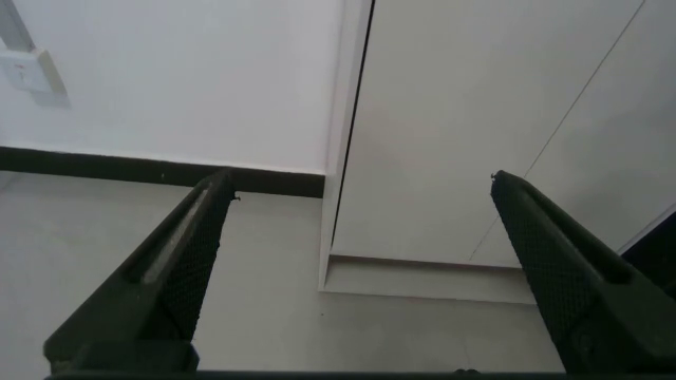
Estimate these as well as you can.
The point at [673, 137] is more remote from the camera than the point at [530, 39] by 8.8 cm.
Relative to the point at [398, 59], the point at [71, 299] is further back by 28.7 cm.
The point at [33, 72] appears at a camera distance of 67.6 cm.
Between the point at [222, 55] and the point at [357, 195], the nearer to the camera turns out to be the point at [357, 195].
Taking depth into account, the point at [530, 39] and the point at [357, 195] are 29.6 cm apart.
